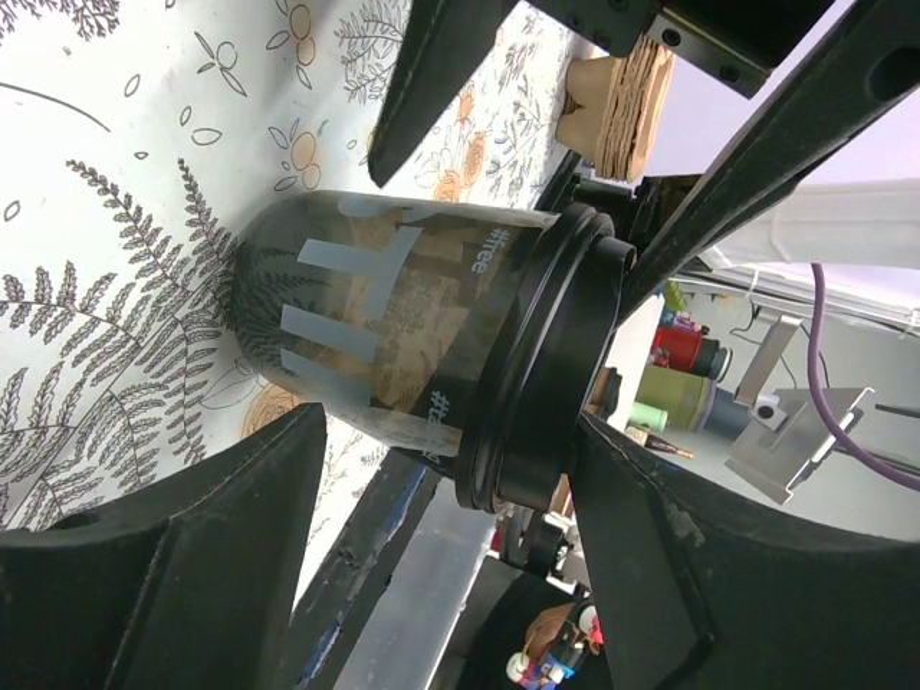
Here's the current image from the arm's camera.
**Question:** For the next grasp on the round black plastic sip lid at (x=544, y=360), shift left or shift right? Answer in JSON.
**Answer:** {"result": "right"}

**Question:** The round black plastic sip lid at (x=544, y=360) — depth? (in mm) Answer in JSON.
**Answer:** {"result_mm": 128}

